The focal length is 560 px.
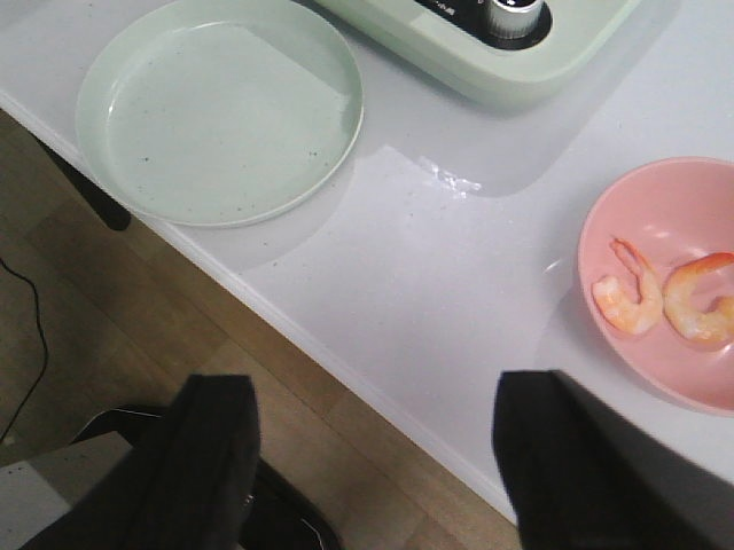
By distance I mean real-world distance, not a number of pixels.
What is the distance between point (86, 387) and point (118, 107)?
0.887 metres

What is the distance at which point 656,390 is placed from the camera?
26.4cm

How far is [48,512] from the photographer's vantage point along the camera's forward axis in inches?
24.86

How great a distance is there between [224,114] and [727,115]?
342 millimetres

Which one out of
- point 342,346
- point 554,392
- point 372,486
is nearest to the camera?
point 554,392

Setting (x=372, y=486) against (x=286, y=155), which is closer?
(x=286, y=155)

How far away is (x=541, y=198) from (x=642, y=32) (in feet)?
0.526

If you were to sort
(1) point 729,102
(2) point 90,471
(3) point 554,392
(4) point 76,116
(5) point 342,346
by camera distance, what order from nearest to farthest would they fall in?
(3) point 554,392, (5) point 342,346, (4) point 76,116, (1) point 729,102, (2) point 90,471

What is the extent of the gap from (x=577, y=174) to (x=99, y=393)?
1.032 metres

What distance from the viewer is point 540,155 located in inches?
14.85

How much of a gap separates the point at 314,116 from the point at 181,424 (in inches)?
12.39

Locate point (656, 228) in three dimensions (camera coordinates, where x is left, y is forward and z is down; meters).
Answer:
(-0.171, 0.333, -0.019)

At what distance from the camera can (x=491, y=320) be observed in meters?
0.336

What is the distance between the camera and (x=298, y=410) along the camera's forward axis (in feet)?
3.555

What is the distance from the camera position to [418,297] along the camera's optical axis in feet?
1.118

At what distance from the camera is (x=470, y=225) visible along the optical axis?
359 mm

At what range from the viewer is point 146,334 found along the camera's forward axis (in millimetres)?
1149

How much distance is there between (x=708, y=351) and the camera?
31.6 centimetres

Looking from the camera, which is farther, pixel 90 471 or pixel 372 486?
pixel 372 486

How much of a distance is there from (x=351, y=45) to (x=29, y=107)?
0.231 m

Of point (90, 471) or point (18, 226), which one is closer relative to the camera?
point (90, 471)

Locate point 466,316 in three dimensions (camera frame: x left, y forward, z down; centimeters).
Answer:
(-6.1, 33.6, 3.3)

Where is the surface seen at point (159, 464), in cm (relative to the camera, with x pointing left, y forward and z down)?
(3.0, 8.3, 3.0)
